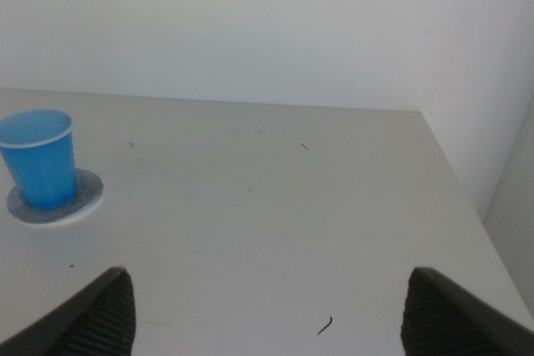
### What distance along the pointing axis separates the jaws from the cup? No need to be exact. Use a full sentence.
Along the tool axis, the cup sits beyond the tool tip by 30 centimeters.

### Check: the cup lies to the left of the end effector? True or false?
True

